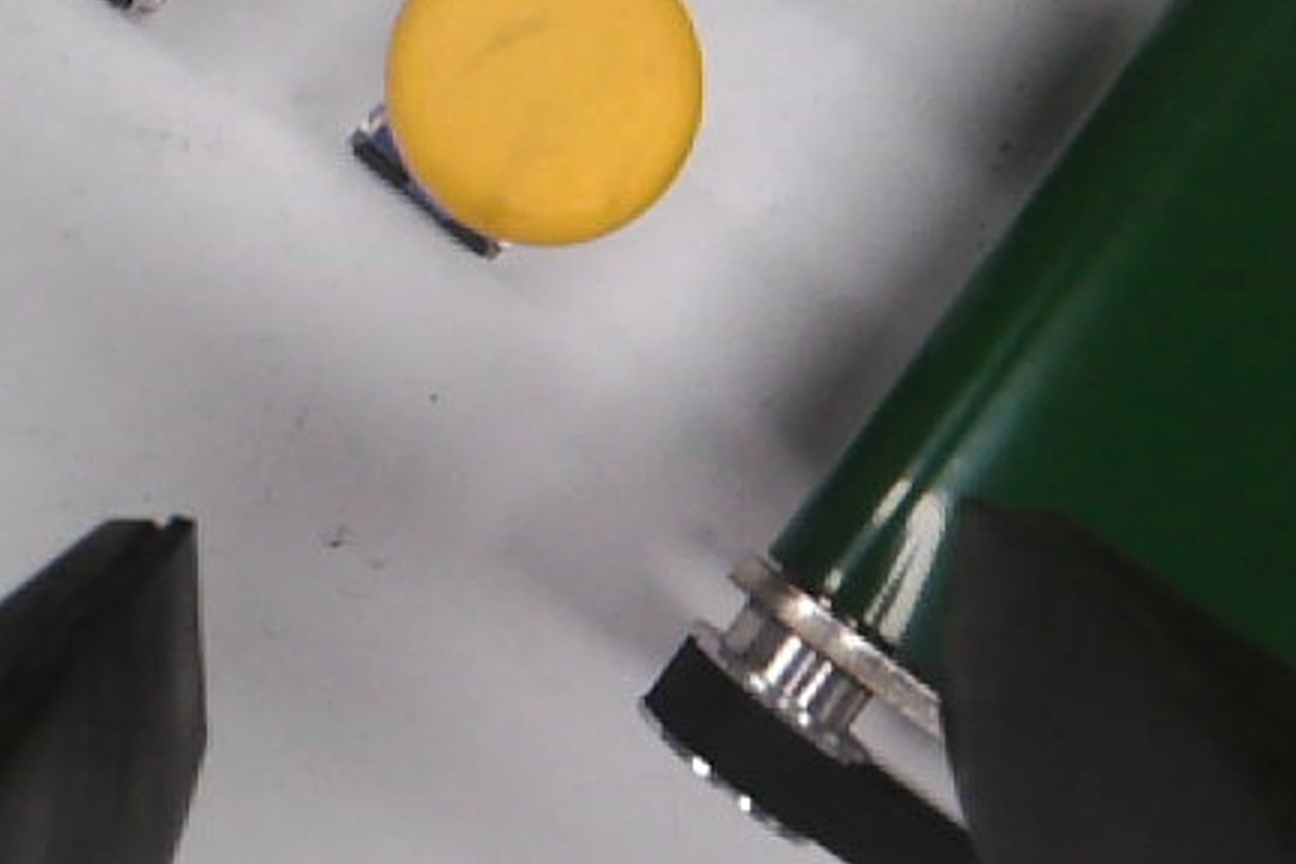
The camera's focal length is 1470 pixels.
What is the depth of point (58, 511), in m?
0.23
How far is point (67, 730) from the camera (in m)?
0.09
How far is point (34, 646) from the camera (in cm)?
9.2
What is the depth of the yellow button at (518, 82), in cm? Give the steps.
Real span ≈ 3.7 cm
Edge pixels: (388, 82), (703, 82)
Apparent span = 703 - 388 = 315 px
Depth = focal length × real span / apparent span = 1470 × 3.7 / 315 = 17.3 cm
